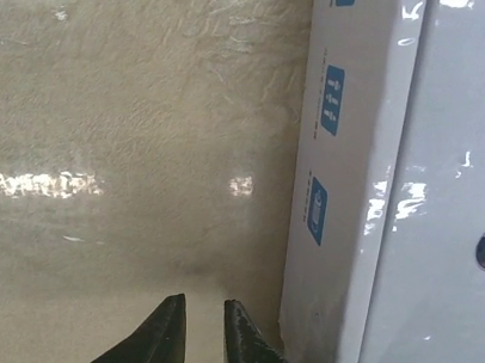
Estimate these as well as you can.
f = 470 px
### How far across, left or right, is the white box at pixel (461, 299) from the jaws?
Approximately 6.3 centimeters to the right.

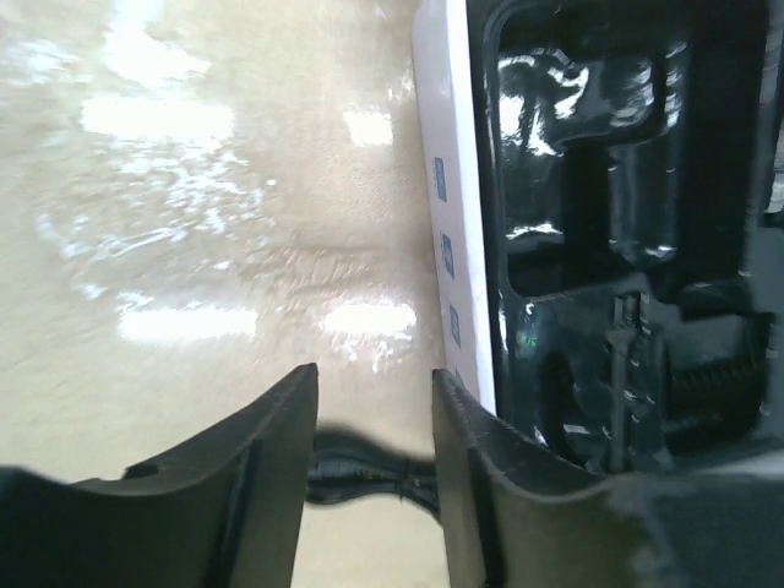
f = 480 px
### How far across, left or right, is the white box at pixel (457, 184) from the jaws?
Approximately 2.7 centimeters to the right.

